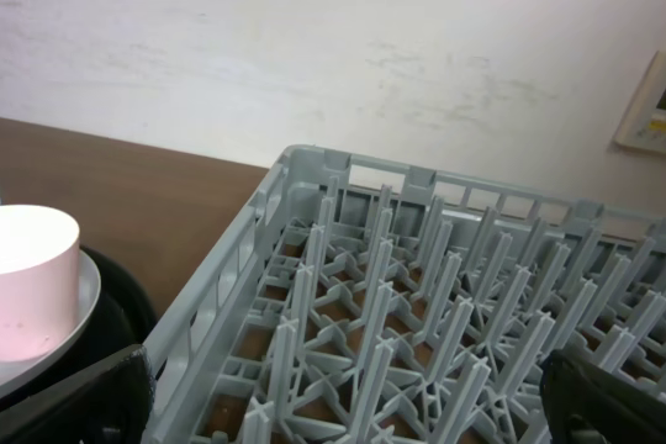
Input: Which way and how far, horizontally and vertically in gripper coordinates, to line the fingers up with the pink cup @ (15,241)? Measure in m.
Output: Move 0.229 metres to the left and 0.057 metres down.
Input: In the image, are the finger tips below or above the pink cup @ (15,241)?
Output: The finger tips appear below the pink cup @ (15,241) in the image.
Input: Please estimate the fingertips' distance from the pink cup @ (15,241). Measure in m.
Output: Around 0.293 metres to the pink cup @ (15,241).
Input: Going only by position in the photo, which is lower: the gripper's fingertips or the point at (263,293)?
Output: In the photo, the gripper's fingertips appear lower than the point at (263,293).
